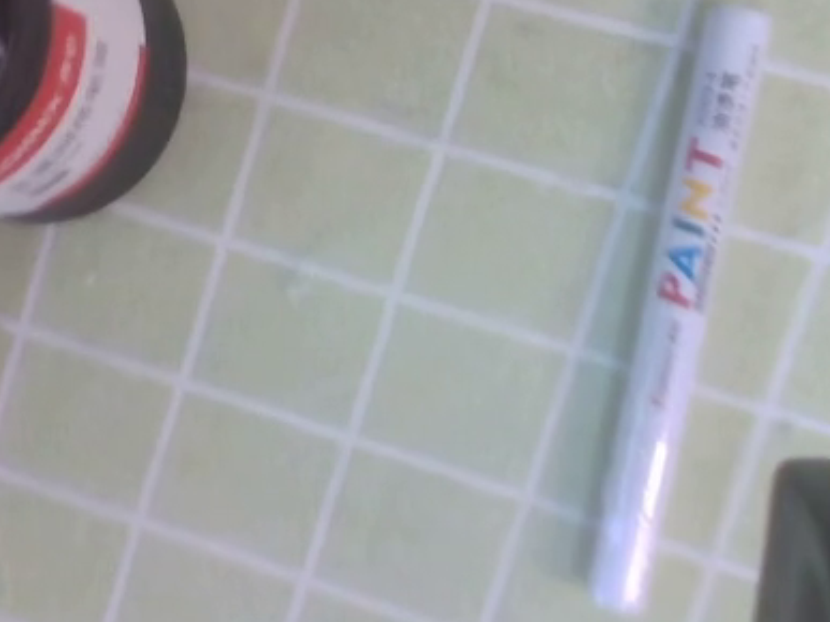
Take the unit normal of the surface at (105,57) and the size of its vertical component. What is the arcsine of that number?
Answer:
0°
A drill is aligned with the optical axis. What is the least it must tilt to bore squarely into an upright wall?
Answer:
80°
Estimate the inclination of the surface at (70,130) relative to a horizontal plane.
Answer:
89°
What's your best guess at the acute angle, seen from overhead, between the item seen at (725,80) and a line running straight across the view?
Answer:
79°
